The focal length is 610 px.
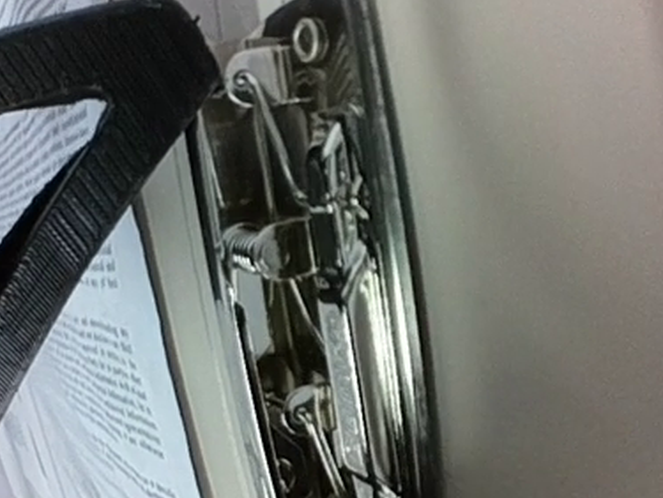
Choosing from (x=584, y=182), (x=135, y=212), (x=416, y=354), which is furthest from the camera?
(x=135, y=212)

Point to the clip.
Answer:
(331,292)

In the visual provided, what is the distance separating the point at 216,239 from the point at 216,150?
0.57 inches

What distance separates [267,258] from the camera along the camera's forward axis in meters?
0.090

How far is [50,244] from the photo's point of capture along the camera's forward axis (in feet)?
0.272

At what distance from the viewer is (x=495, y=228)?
68 millimetres

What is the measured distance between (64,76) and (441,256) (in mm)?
56

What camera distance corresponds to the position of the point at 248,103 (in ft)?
0.286

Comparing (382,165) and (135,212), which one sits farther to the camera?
(135,212)

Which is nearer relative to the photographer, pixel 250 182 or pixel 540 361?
pixel 540 361

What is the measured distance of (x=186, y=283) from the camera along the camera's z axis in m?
0.127

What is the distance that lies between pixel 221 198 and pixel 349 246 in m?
0.022

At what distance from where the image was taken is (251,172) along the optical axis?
8.9 centimetres

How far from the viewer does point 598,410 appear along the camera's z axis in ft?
0.206

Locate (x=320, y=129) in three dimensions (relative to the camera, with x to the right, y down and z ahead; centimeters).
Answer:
(-0.1, -1.6, 8.2)

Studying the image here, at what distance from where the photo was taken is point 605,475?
0.064 metres

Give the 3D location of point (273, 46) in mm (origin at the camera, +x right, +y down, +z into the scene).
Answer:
(-8, -29, 83)

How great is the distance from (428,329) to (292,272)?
0.022m
